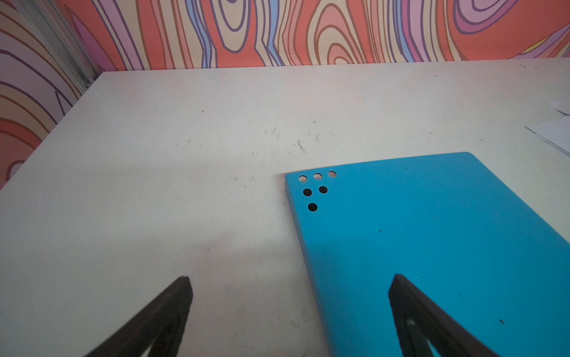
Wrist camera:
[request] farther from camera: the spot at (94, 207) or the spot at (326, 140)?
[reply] spot at (326, 140)
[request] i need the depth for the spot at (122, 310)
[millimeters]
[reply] 141
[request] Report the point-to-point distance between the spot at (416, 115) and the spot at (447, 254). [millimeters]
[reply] 208
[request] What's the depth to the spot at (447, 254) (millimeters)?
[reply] 158
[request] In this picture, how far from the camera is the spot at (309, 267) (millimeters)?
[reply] 153
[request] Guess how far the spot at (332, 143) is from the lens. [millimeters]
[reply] 252
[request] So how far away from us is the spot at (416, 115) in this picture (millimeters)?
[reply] 295
